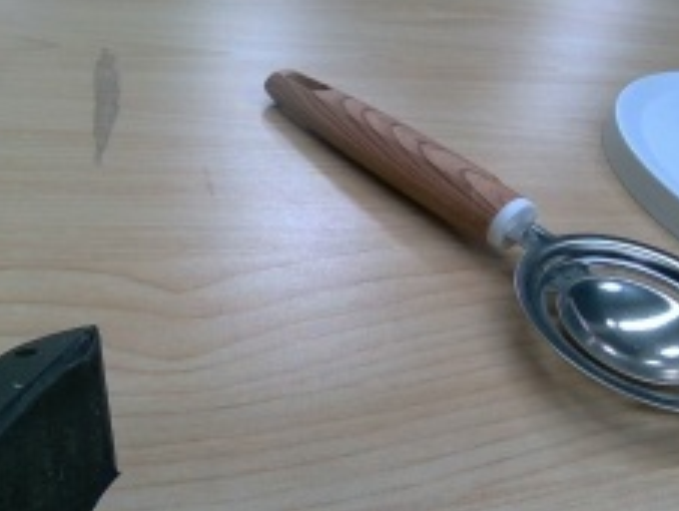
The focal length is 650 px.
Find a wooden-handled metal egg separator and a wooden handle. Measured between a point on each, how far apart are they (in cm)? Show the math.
Wooden-handled metal egg separator: pixel (632, 311), depth ≈ 18.0 cm
Wooden handle: pixel (455, 187), depth ≈ 20.4 cm
Offset in the image plane ≈ 6.0 cm
Depth offset = 20.4 - 18.0 = 2.4 cm
Total distance = √(offset in the image plane² + depth offset²) = √(6.0² + 2.4²) = 6.5 cm
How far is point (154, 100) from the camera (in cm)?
24.7
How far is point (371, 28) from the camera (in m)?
0.339
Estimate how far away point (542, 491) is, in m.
0.148
